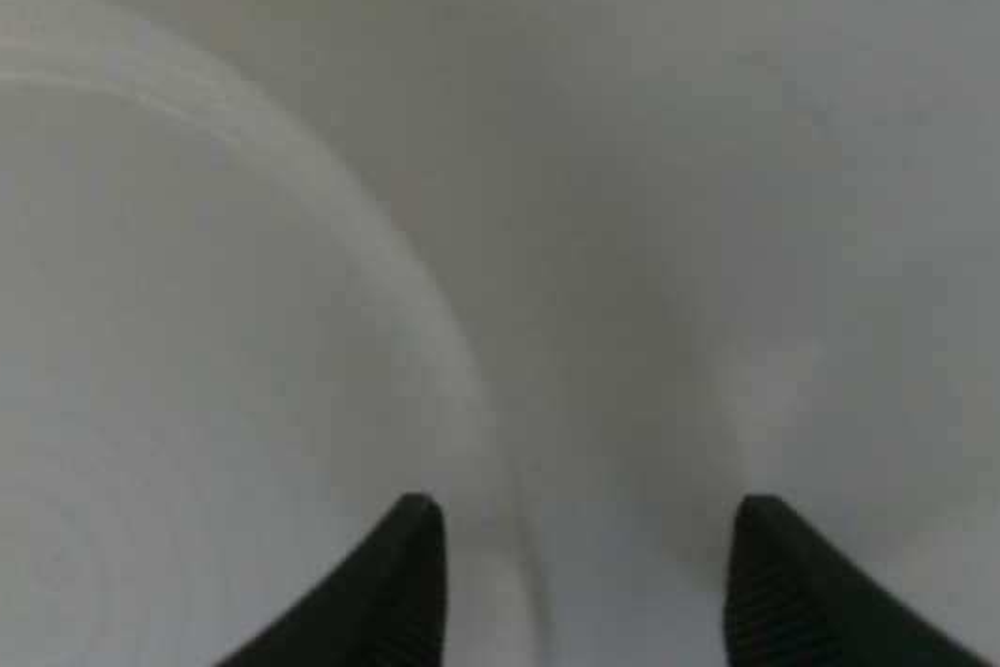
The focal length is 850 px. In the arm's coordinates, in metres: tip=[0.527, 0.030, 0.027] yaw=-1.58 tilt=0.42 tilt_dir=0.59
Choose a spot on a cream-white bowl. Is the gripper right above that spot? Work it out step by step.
Cream-white bowl: pixel (164, 367)
Where the gripper would land: (603, 535)
Offset right in the picture ≈ -0.073 m
Offset up in the picture ≈ 0.025 m
Picture right, in the arm's axes = (cos(yaw), sin(yaw)) = (cos(-1.58), sin(-1.58)) = (-0.009, -1.000)
Picture up, in the arm's axes = (-sin(yaw), cos(yaw)) = (1.000, -0.009)
Move = offset right × picture right + offset up × picture up = -0.073 × (-0.009, -1.000) + 0.025 × (1.000, -0.009) = (0.026, 0.073) m
New position = tip + move = (0.527, 0.030) + (0.026, 0.073) = (0.553, 0.103) m
Distance to move = √(0.026² + 0.073²) = 0.077 m
Lined up (within 0.02 m)? 0.077 ≥ 0.02, so no
